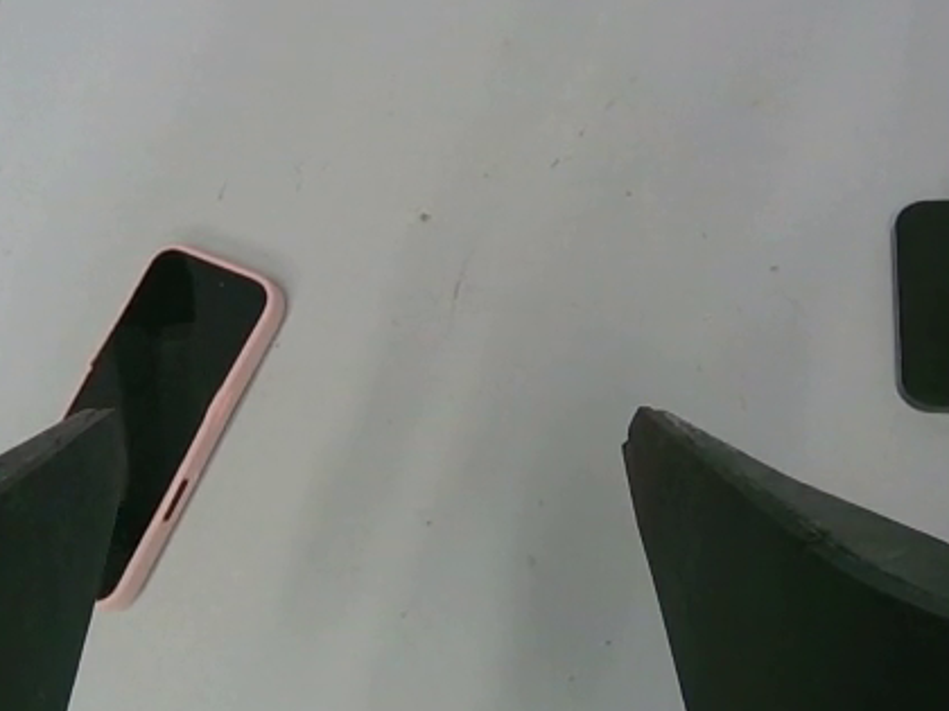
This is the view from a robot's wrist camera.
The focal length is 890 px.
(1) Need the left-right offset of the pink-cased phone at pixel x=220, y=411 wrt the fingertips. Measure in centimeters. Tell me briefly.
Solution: Roughly 6.3 cm left for the pink-cased phone at pixel x=220, y=411.
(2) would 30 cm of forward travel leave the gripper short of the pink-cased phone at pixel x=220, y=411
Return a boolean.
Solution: False
